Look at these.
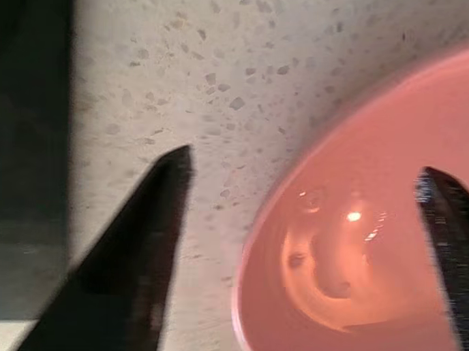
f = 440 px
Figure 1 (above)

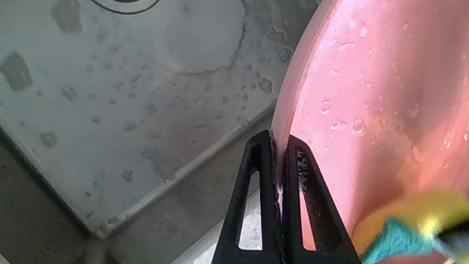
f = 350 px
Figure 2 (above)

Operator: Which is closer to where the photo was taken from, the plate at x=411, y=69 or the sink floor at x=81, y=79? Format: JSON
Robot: {"value": "plate"}
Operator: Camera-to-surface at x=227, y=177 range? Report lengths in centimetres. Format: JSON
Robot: {"value_cm": 45.5}
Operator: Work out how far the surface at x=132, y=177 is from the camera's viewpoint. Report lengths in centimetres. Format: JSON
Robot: {"value_cm": 46.6}
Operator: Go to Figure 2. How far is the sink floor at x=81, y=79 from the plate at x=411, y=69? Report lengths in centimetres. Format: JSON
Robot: {"value_cm": 39.6}
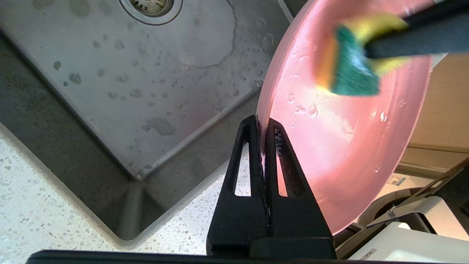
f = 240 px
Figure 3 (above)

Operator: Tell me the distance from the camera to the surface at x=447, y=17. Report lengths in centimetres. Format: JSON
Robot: {"value_cm": 12.4}
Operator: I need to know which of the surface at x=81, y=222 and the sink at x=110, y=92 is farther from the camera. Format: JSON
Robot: {"value": "sink at x=110, y=92"}
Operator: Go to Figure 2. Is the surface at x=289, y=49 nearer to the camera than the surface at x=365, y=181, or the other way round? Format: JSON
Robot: {"value": "surface at x=365, y=181"}
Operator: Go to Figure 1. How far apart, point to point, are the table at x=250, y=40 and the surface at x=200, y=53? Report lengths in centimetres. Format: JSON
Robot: {"value_cm": 1.7}
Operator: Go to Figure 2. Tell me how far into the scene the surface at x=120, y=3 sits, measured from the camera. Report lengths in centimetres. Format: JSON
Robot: {"value_cm": 47.9}
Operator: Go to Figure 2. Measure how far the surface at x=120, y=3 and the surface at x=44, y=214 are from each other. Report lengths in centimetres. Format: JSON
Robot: {"value_cm": 28.4}
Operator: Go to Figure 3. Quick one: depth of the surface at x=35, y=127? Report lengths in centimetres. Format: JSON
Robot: {"value_cm": 27.6}
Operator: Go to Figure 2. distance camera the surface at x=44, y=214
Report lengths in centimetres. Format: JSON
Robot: {"value_cm": 37.9}
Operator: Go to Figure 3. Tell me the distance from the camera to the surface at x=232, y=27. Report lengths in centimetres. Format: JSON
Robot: {"value_cm": 50.3}
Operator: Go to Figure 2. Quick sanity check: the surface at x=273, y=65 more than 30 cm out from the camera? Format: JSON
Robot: {"value": true}
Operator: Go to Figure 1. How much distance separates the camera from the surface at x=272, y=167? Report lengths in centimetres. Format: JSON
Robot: {"value_cm": 17.7}
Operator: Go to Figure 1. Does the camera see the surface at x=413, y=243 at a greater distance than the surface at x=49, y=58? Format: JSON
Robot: {"value": true}
